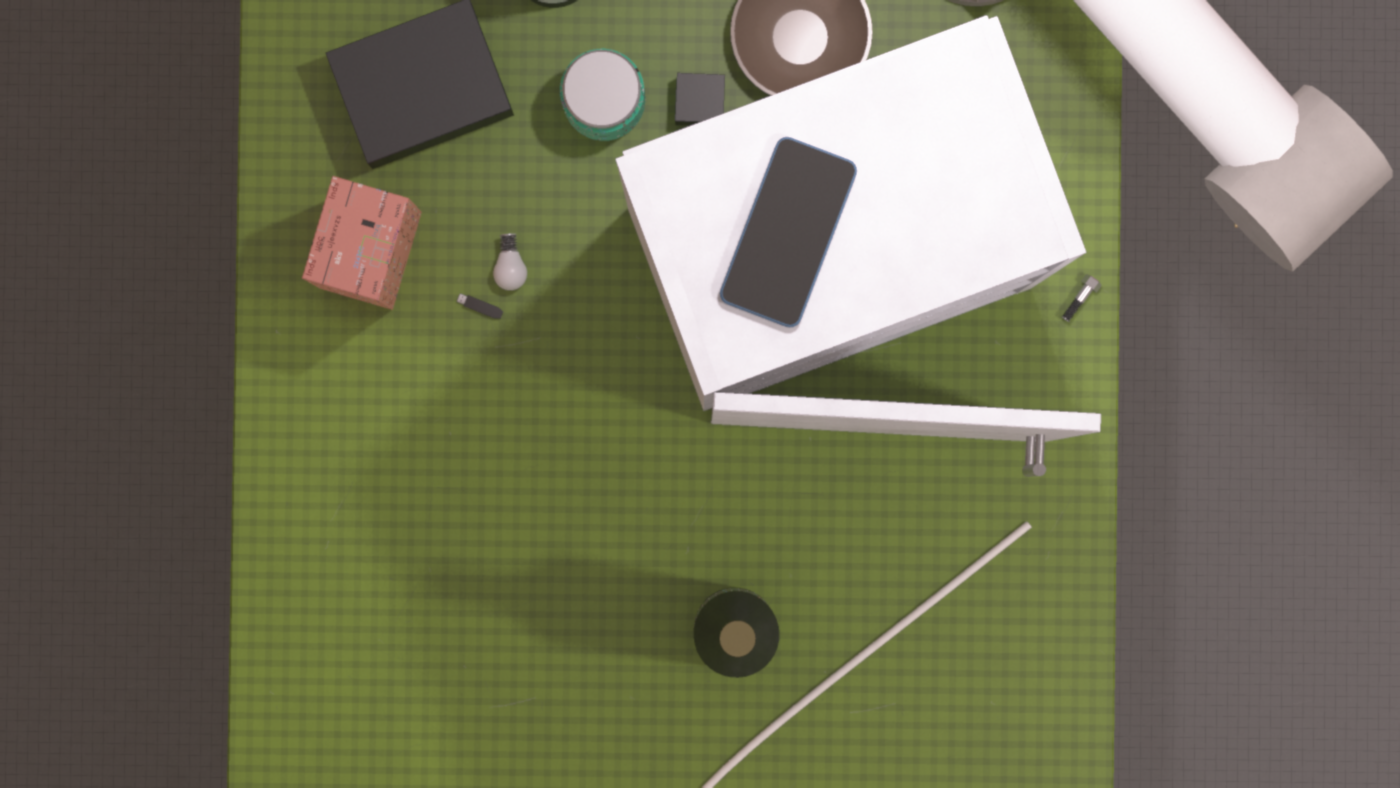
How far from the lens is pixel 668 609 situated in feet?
12.56

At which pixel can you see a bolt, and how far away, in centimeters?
[1081,296], 382.2 centimeters

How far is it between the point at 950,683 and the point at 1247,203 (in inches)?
25.03

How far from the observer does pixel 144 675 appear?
4.51m

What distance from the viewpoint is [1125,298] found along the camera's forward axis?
4.53 m

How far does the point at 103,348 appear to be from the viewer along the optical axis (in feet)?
14.84

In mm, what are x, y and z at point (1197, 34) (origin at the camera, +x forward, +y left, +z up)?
(3392, -408, 295)

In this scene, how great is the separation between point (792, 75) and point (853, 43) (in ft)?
0.21

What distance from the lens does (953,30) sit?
10.799 feet

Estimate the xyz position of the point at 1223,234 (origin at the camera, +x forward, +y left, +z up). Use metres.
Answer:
(4.527, -0.573, 0.175)

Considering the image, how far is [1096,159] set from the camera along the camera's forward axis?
383.8 centimetres

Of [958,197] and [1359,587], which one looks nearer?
[958,197]

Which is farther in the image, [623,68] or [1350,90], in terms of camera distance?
[1350,90]

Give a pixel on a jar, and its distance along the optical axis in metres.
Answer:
(602, 94), 3.732 metres

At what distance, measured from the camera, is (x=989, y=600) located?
12.557 ft

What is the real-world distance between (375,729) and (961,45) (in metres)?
0.94

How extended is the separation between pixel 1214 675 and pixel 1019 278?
1.16 metres

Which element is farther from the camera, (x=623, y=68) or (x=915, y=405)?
(x=623, y=68)

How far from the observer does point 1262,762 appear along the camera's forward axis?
4.51 meters
